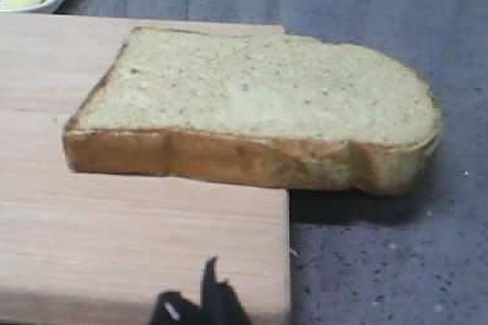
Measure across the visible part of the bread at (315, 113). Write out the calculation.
Physical span ~ 14.0 cm
Edges: (89, 94), (441, 125)
Apparent span = sqrt((441 - 89)**2 + (125 - 94)**2) = 353 px
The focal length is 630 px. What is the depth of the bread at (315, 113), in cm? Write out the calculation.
Distance from the camera = focal length * physical span / apparent span = 630 * 14.0 / 353 = 25.0 cm
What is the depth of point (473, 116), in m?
0.32
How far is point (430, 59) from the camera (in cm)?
38.6
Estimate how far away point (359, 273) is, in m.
0.22
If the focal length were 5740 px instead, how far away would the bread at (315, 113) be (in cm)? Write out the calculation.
Distance from the camera = focal length * physical span / apparent span = 5740 * 14.0 / 353 = 227.6 cm
